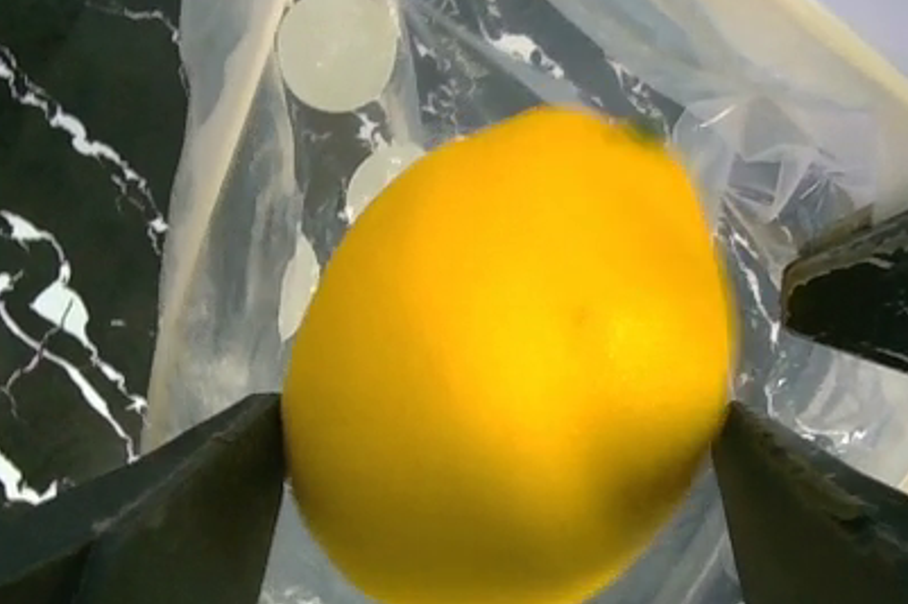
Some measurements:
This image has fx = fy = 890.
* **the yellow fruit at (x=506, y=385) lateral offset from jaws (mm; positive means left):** -1
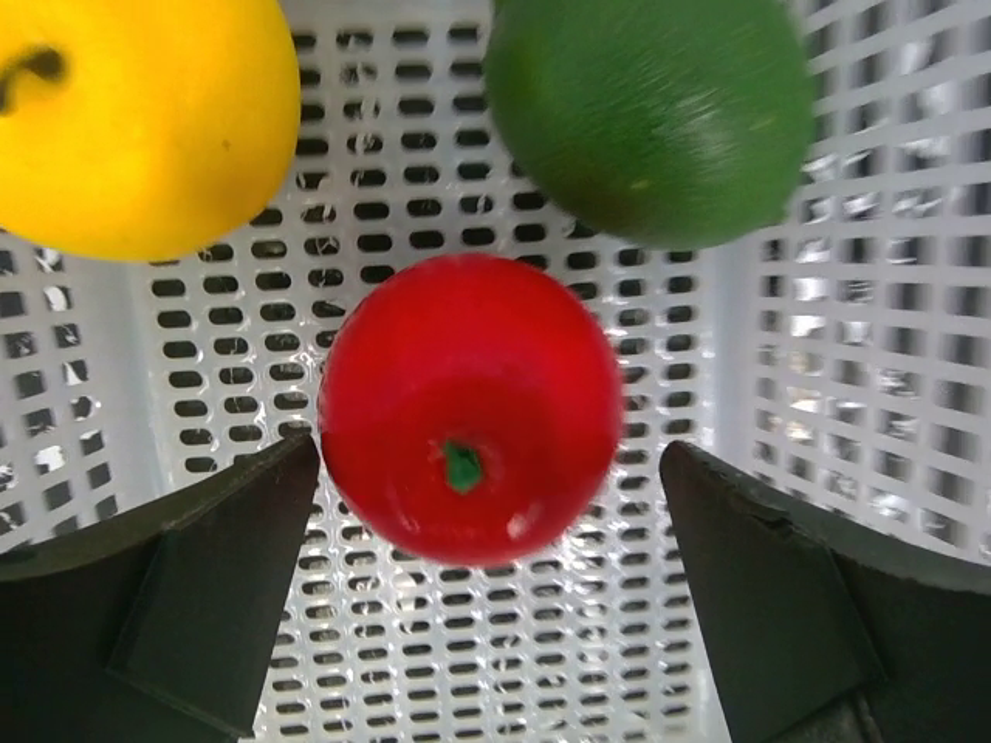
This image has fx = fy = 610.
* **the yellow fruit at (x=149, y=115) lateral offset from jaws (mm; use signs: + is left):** 59
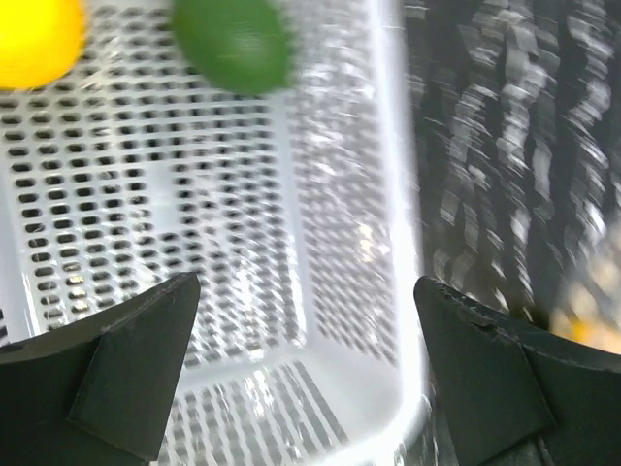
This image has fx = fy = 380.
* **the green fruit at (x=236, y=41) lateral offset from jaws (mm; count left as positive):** 43
